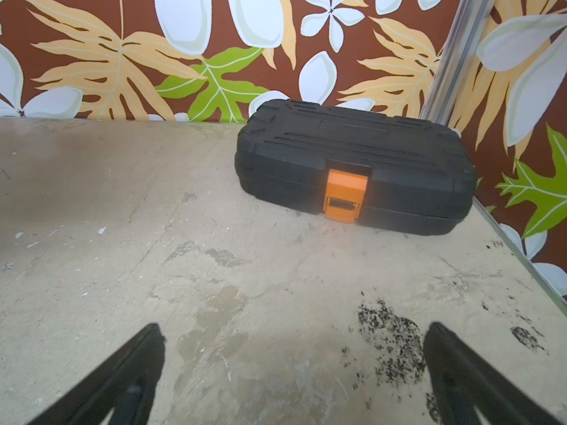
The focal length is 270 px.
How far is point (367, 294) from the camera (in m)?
0.226
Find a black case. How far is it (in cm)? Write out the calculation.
Location: (298, 140)
Edges: (236, 148), (475, 185)
Span in the image = √((475 - 236)² + (185 - 148)²) = 242 px
Physical span ≈ 23.1 cm
Distance from the camera = focal length × physical span / span in the image = 270 × 23.1 / 242 = 25.8 cm
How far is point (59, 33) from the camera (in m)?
0.395
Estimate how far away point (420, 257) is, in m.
0.258
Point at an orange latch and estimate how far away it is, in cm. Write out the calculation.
Location: (345, 188)
Edges: (325, 193), (363, 201)
Span in the image = √((363 - 325)² + (201 - 193)²) = 39 px
Physical span ≈ 3.6 cm
Distance from the camera = focal length × physical span / span in the image = 270 × 3.6 / 39 = 24.9 cm
